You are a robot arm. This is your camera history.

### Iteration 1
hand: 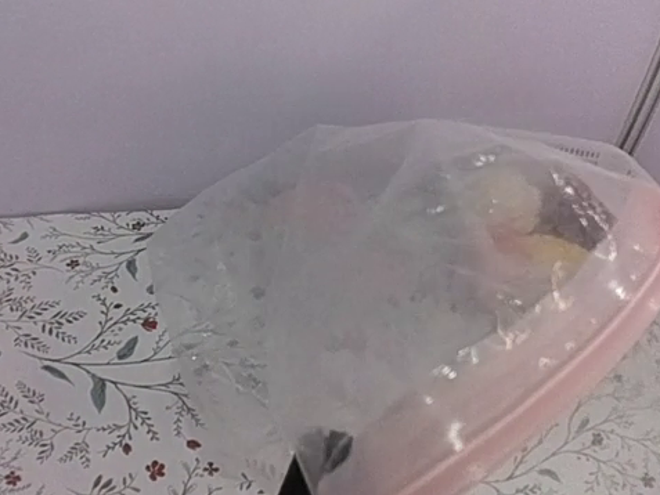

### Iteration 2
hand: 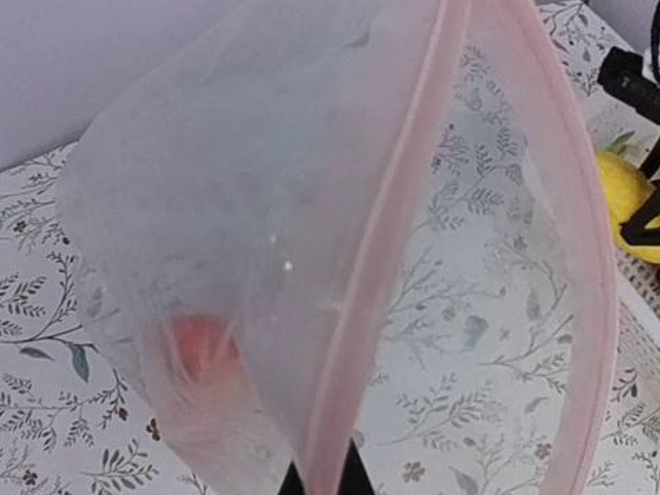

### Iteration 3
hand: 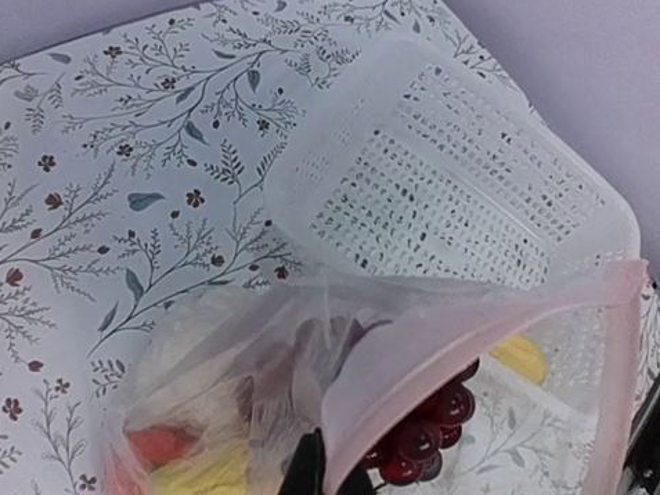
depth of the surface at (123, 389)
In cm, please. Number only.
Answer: 32.3
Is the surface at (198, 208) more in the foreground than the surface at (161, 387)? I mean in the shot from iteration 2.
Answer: No
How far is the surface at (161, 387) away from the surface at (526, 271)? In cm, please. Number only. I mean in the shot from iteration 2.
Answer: 31.5
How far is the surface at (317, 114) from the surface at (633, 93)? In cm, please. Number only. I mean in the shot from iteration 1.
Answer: 52.8
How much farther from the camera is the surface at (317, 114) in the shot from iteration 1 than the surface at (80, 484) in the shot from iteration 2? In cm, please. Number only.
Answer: 22.2
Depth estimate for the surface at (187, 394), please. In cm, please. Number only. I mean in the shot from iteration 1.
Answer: 39.3
